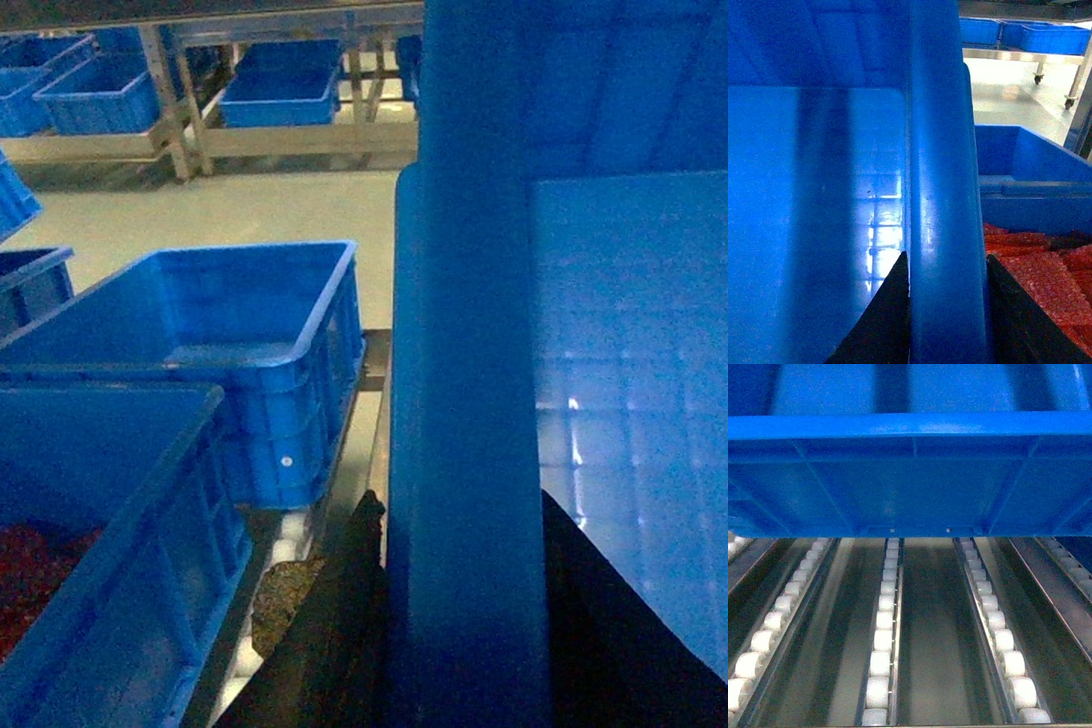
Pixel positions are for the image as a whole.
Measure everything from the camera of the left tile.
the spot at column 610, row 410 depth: 9.2 inches
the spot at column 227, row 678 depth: 17.8 inches
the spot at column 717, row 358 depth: 9.1 inches
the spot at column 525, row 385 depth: 3.1 inches
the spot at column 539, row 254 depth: 10.4 inches
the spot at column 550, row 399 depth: 9.5 inches
